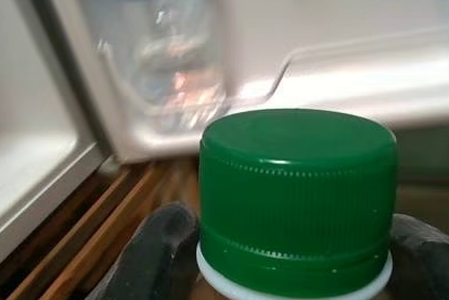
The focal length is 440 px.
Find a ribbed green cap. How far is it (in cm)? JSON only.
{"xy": [297, 183], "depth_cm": 5.9}
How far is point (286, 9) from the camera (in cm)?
32.2
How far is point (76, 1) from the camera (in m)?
0.305
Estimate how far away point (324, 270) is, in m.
0.064
